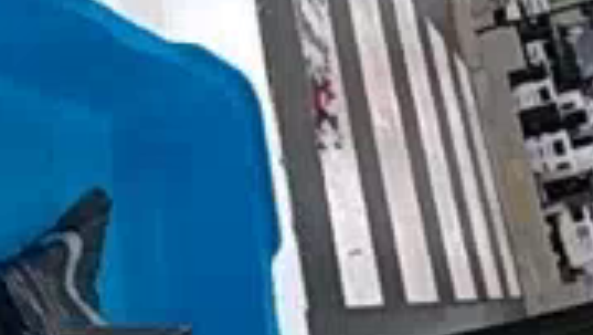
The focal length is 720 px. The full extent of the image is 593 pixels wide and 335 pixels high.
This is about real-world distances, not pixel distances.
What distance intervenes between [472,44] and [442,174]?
260.5 cm

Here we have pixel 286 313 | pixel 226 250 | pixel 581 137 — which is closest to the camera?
pixel 226 250

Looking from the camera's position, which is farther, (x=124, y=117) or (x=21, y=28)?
(x=124, y=117)

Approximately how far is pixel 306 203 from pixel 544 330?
121.6 cm

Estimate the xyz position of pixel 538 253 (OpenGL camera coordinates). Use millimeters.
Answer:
(2444, -890, -7059)

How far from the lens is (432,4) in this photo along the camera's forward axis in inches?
233.94

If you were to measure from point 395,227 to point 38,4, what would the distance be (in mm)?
3186

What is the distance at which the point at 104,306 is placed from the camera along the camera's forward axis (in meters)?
0.447

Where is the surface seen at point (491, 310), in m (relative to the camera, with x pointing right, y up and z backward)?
(1.390, -1.023, -5.037)

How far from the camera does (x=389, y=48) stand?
13.869 ft

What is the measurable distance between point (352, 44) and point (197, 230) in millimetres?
3202

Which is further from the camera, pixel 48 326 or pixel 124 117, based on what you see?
pixel 124 117

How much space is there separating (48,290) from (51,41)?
0.134 m

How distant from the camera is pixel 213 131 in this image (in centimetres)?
49.9

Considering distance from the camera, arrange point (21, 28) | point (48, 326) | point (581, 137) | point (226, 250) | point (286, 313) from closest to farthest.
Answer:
point (48, 326) → point (21, 28) → point (226, 250) → point (286, 313) → point (581, 137)

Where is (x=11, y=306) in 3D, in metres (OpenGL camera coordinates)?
(-0.108, -0.054, -0.316)

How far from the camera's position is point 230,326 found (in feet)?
1.539

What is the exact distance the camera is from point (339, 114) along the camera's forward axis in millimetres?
3153

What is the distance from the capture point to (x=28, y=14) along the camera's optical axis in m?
0.368

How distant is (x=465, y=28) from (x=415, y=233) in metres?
3.566

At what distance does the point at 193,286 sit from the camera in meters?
0.481

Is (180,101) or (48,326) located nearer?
(48,326)

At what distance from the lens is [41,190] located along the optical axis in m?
0.425
